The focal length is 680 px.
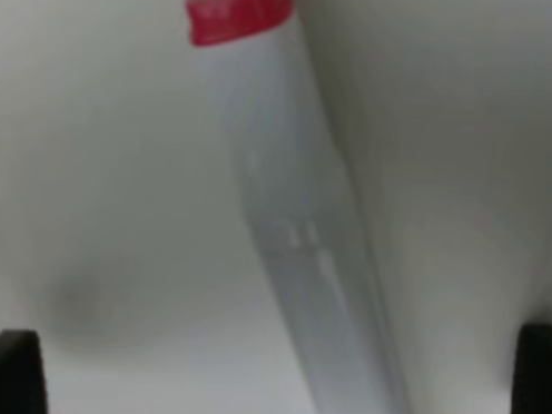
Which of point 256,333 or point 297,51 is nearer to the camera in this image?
point 297,51

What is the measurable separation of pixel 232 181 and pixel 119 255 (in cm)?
2.9

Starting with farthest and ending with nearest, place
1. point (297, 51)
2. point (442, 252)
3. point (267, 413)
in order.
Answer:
1. point (267, 413)
2. point (442, 252)
3. point (297, 51)

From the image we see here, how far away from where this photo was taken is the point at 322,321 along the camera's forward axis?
0.130 metres

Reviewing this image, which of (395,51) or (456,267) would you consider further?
(456,267)

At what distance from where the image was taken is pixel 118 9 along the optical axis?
105mm

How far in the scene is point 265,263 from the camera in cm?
12.7

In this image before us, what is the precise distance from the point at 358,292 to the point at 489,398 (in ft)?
0.162

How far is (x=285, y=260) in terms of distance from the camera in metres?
0.124

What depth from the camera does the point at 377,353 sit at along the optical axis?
0.423 ft

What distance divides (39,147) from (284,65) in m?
0.047

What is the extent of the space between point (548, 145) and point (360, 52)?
0.119 feet

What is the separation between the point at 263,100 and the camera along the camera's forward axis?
109 millimetres

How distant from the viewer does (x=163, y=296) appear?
5.47 inches

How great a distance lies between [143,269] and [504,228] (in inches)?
2.73

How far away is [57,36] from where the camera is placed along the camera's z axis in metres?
0.108

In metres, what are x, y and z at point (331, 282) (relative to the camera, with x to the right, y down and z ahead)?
(0.010, 0.014, 0.125)

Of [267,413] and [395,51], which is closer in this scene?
[395,51]

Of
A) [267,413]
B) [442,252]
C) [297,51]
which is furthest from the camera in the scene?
[267,413]

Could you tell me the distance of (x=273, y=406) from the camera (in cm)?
15.6

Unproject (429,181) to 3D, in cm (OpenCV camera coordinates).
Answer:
(2.7, -0.4, 12.0)

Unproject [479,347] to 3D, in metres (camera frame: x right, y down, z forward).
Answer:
(0.042, 0.029, 0.143)
